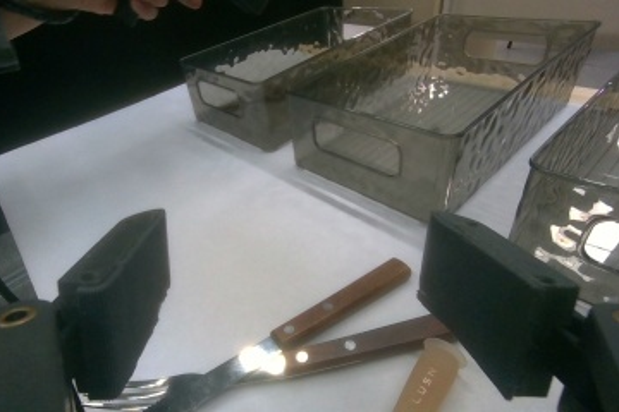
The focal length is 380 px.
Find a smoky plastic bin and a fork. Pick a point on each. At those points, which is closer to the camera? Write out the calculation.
Smoky plastic bin: pixel (416, 115), depth ~ 40.5 cm
Fork: pixel (356, 347), depth ~ 20.1 cm
Compare the depths: 20.1 < 40.5
Closer: fork
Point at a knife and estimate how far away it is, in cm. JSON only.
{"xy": [389, 275], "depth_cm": 23.4}
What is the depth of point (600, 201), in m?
0.175
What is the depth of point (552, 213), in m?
0.196
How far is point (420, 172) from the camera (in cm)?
25.3
